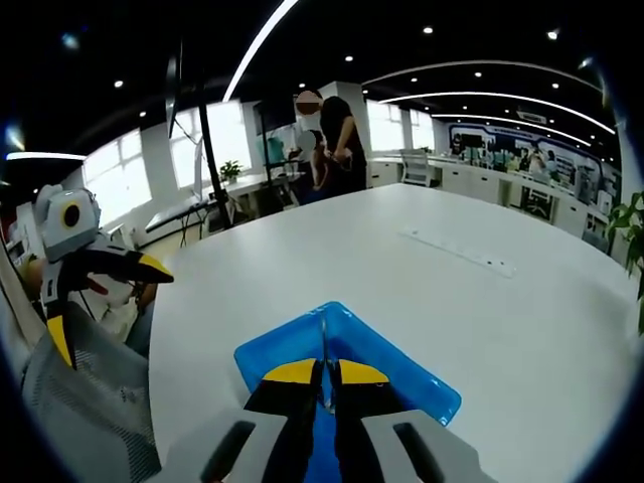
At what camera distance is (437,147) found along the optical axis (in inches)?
213.44

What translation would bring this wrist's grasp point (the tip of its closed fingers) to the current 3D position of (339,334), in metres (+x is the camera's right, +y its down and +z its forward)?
(0.012, 0.024, 0.099)

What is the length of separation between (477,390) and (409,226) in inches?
17.49

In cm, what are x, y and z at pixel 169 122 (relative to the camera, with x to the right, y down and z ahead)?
(-64.6, -56.3, 56.8)

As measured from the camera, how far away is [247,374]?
0.152 metres

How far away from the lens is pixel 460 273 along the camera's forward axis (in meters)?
0.321

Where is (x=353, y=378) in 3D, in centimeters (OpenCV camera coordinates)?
(1.2, 5.2, 8.0)

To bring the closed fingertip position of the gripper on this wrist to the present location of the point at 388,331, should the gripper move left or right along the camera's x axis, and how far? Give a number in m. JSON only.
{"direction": "right", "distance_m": 0.074}

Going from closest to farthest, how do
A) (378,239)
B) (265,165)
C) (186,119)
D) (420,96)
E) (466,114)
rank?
(378,239) → (265,165) → (186,119) → (420,96) → (466,114)

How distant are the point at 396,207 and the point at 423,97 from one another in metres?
5.311

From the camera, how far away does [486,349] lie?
18.2 cm

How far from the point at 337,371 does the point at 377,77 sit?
4665 millimetres

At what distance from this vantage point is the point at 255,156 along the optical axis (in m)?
3.921

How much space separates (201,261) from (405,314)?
1.578 ft

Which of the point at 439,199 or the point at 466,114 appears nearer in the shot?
the point at 439,199

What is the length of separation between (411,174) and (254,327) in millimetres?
2916

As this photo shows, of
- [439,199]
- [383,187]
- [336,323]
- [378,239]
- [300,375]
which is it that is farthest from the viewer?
[383,187]

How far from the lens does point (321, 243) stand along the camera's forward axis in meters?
0.490

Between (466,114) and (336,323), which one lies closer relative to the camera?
(336,323)

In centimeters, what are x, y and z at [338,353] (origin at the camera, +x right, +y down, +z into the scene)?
(1.5, 10.6, 21.7)

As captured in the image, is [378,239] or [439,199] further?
[439,199]

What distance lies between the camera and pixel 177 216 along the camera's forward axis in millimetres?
606

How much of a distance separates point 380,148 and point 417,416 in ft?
18.357

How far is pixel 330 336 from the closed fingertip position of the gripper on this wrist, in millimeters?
108

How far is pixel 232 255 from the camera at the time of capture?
0.487 meters

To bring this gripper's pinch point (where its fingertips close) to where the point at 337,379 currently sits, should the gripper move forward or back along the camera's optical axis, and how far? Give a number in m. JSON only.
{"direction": "back", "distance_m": 0.043}

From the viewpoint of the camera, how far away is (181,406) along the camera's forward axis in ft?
0.505
